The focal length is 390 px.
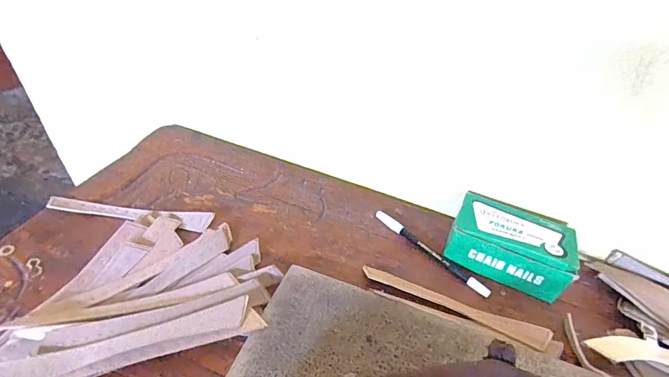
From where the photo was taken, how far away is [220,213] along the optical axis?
45.2 centimetres

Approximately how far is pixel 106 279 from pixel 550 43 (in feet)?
3.143

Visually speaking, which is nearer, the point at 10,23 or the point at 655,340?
the point at 655,340

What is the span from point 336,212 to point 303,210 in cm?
4.1

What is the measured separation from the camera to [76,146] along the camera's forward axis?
2.777 feet

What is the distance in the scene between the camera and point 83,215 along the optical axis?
43.4 centimetres

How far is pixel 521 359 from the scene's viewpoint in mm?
344

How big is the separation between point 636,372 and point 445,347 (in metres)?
0.176

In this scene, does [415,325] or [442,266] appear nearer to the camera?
[415,325]

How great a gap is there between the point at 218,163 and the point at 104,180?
136mm

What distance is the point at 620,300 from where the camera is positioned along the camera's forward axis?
1.328 feet

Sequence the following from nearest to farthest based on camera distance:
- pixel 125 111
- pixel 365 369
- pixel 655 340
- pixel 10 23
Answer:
pixel 365 369 < pixel 655 340 < pixel 10 23 < pixel 125 111

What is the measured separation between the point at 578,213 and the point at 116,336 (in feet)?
2.809

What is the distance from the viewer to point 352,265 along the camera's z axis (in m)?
0.420

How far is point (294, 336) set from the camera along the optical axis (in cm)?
34.2

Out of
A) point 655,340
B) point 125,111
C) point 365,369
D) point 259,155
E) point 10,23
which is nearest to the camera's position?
point 365,369

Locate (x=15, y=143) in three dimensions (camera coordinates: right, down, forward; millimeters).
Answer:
(-894, -125, 1104)

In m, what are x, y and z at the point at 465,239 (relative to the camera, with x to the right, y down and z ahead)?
(0.137, 0.054, 0.412)

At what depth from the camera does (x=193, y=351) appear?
0.339 meters

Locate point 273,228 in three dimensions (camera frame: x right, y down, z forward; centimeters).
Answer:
(-7.0, 4.5, 44.9)

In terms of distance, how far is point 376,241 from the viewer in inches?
17.55

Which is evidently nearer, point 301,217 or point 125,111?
point 301,217

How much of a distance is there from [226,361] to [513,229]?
12.02 inches
